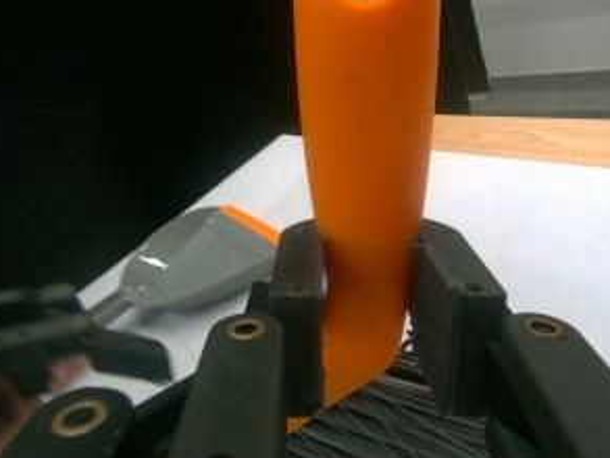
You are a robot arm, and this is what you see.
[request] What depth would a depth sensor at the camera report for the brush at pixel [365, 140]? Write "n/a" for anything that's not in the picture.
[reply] 0.081 m
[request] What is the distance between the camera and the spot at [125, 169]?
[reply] 0.748 m
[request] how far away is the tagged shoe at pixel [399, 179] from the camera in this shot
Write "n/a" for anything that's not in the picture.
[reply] n/a
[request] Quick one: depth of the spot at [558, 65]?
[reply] 1.642 m
